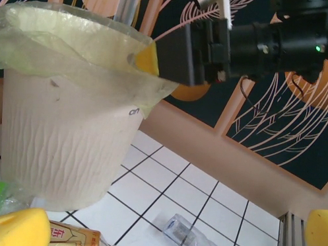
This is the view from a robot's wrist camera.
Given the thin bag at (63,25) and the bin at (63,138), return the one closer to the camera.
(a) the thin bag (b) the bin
b
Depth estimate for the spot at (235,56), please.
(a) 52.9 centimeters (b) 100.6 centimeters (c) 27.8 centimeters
c
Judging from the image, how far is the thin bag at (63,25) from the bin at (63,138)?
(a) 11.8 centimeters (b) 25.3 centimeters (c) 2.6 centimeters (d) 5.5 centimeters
b
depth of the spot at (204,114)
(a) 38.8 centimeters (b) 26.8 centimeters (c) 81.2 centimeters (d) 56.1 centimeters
c
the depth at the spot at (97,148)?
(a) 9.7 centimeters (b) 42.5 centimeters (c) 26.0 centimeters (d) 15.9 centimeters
b
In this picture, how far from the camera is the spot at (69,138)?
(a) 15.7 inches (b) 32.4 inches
a
